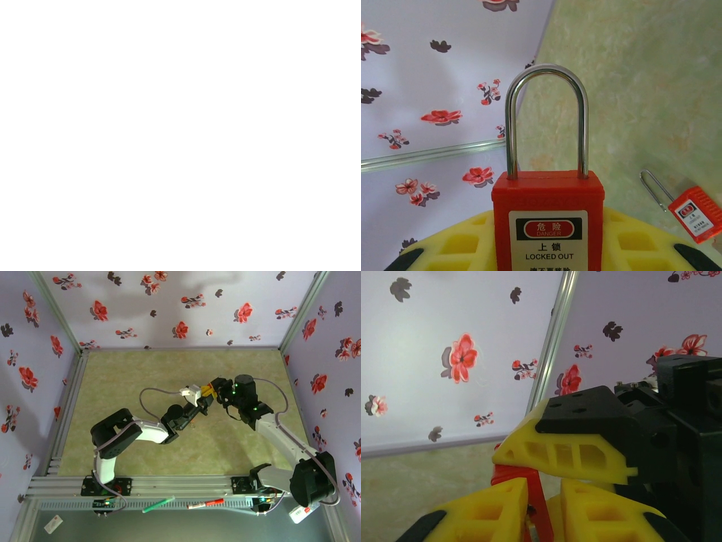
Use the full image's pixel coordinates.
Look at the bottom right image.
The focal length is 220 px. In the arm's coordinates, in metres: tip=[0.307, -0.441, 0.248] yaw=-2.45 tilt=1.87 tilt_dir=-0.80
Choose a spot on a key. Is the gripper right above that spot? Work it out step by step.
Key: at (530, 494)
Spot straight below the gripper: (544, 475)
Offset right in the picture ≈ -0.004 m
Offset up in the picture ≈ -0.005 m
Picture right, in the arm's axes = (cos(yaw), sin(yaw)) = (cos(-2.45), sin(-2.45)) = (-0.770, -0.638)
Picture up, in the arm's axes = (-sin(yaw), cos(yaw)) = (0.638, -0.770)
Move = offset right · picture right + offset up · picture up = -0.004 · (-0.770, -0.638) + (-0.005) · (0.638, -0.770) = (0.000, 0.006) m
New position = tip + move = (0.307, -0.441) + (0.000, 0.006) = (0.307, -0.435) m
Length of the move = √(0.000² + 0.006²) = 0.006 m
Lined up (within 0.02 m)? 0.006 < 0.02, so yes
